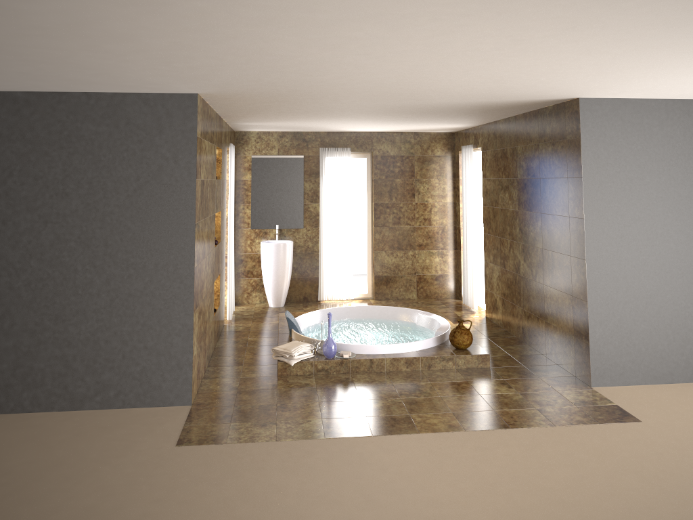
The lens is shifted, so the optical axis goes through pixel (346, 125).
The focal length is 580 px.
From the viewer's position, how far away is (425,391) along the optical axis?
16.1ft

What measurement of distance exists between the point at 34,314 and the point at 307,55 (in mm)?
3135

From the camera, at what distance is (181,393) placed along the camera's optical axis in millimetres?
4643

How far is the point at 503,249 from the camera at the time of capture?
23.0 ft

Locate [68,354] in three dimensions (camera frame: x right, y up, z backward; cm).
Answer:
(-218, -179, -458)

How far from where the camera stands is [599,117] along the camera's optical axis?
524 centimetres

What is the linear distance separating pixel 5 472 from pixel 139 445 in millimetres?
782

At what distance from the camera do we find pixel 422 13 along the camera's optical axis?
2564mm

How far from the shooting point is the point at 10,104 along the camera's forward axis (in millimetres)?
4703

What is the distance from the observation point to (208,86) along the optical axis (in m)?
4.51

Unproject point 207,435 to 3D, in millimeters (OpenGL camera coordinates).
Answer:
(-975, -2168, -4098)

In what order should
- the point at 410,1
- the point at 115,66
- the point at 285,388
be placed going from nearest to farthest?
the point at 410,1, the point at 115,66, the point at 285,388

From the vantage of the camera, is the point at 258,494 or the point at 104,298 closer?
the point at 258,494

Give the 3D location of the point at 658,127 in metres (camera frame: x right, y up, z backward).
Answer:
(2.83, -0.02, -5.29)

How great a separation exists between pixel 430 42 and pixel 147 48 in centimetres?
154

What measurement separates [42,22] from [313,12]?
4.10 ft

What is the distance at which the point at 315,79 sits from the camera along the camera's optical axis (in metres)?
4.23

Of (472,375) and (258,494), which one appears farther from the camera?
(472,375)

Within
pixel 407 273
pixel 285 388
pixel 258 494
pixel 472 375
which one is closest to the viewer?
pixel 258 494

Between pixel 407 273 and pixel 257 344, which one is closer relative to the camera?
pixel 257 344

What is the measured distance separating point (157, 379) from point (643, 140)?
4.62m

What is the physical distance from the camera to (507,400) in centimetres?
471

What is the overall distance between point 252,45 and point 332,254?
19.4ft
